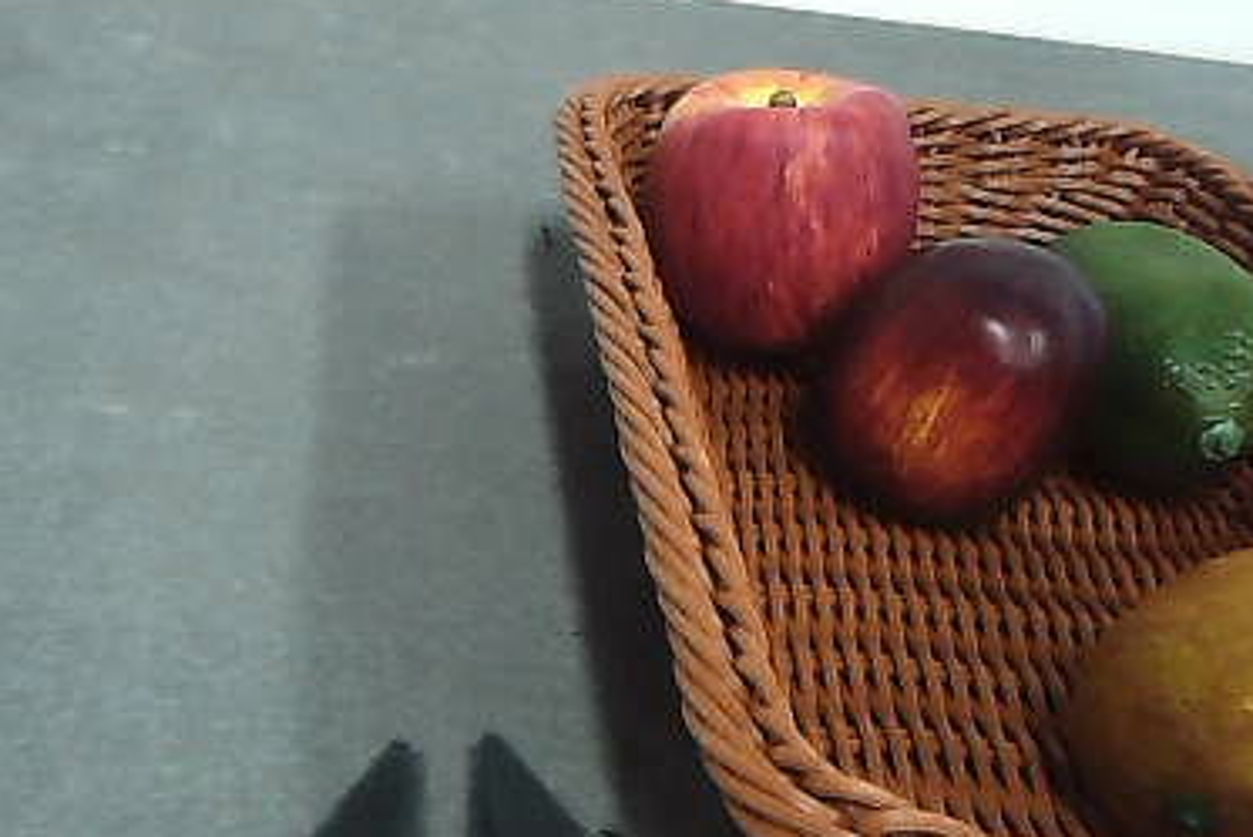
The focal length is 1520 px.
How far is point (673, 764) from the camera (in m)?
0.294
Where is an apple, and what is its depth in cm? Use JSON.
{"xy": [784, 203], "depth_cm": 37.0}
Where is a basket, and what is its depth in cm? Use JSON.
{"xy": [693, 502], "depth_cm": 26.2}
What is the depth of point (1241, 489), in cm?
37.0
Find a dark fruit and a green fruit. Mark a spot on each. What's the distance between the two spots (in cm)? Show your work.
Dark fruit: at (955, 374), depth: about 32.8 cm
Green fruit: at (1174, 347), depth: about 35.1 cm
Gap in the image plane: about 5.7 cm
Depth gap = 35.1 - 32.8 = 2.3 cm
Straight-line distance = sqrt(gap in the image plane^2 + depth gap^2) = sqrt(5.7^2 + 2.3^2) = 6.1 cm
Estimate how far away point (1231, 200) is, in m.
0.419
